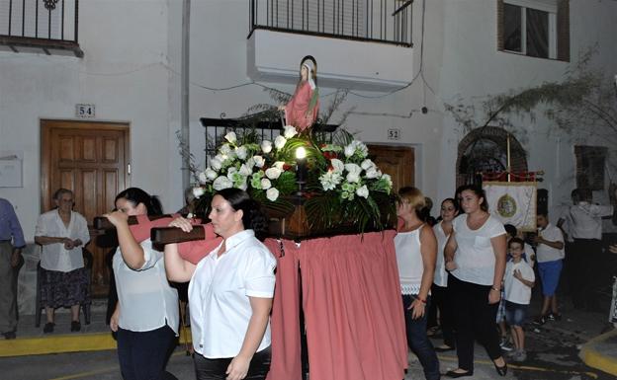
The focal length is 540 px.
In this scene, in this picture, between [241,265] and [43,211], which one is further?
[43,211]

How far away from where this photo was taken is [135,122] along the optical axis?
8.26m

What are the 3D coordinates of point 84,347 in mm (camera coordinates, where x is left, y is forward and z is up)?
(2674, 6480, -1889)

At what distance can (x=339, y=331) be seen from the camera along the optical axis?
3.33 meters

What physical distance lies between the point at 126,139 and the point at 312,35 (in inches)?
133

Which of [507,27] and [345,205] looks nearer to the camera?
[345,205]

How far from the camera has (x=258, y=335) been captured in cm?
263

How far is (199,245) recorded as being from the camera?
2.93 metres

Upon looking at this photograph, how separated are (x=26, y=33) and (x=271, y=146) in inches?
244

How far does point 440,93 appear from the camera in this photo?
1043 centimetres

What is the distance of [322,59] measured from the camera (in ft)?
28.9

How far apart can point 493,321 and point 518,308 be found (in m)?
1.12

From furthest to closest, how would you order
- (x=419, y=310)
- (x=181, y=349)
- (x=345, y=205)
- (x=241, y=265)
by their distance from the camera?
1. (x=181, y=349)
2. (x=419, y=310)
3. (x=345, y=205)
4. (x=241, y=265)

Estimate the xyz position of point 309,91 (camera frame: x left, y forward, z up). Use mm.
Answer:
(-12, 4230, 771)

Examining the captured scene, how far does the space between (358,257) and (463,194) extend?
1729 millimetres

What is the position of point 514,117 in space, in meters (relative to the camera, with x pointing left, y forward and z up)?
(-4.20, 11.05, 1.47)

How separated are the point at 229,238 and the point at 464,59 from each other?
29.6ft

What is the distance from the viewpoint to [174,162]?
846 cm

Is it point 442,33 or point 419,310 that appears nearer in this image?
point 419,310

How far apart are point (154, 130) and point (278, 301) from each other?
18.3 feet

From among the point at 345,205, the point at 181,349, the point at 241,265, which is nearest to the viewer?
the point at 241,265

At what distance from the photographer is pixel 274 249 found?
3.53m

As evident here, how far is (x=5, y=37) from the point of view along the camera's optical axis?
7.29 metres
